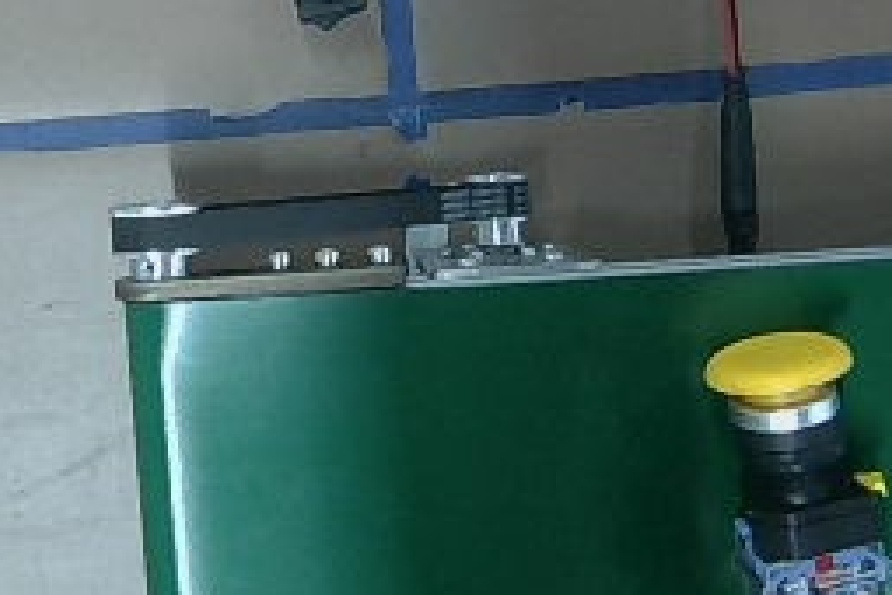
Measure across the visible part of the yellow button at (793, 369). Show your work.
Actual span ≈ 3.8 cm
Endpoints: (704, 369), (848, 369)
Apparent span = 848 - 704 = 144 px
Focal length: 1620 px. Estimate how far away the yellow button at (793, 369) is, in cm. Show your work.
Depth = focal length * actual span / apparent span = 1620 * 3.8 / 144 = 42.8 cm
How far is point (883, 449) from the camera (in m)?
0.460
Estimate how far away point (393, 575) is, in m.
0.463
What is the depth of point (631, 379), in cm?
45.7
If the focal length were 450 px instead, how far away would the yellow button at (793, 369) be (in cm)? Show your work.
Depth = focal length * actual span / apparent span = 450 * 3.8 / 144 = 11.9 cm
